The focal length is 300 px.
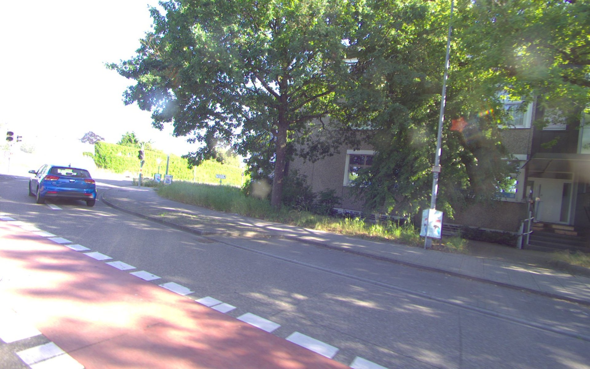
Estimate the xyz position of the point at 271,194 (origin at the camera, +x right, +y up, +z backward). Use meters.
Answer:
(-1.33, -0.11, -16.40)

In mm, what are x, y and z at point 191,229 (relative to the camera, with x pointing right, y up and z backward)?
(-3087, -1042, -8940)

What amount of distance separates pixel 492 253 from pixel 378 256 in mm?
5470

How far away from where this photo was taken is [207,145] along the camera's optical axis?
16.0 meters

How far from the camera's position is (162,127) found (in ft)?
49.4

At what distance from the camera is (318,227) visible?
1132cm

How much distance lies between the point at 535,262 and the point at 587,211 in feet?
20.7

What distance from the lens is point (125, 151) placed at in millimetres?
61889

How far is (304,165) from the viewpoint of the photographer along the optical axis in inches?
885

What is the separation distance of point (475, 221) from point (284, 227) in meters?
11.8

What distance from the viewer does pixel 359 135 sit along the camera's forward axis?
20.4 metres

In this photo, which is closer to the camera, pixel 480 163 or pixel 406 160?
pixel 406 160

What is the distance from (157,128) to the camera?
14689 millimetres

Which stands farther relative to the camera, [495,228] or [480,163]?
[495,228]

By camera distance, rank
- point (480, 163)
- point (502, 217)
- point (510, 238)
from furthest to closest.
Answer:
point (502, 217), point (510, 238), point (480, 163)

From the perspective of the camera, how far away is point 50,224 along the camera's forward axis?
7.55 m

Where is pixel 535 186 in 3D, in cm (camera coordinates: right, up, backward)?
(1264, 32, -1605)

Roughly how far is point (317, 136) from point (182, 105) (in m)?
8.35

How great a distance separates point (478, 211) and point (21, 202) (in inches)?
814

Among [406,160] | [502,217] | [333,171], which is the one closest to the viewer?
[406,160]

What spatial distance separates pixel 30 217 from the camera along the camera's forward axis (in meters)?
8.06

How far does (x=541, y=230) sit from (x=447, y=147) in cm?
656

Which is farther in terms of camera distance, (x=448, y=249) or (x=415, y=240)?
(x=415, y=240)
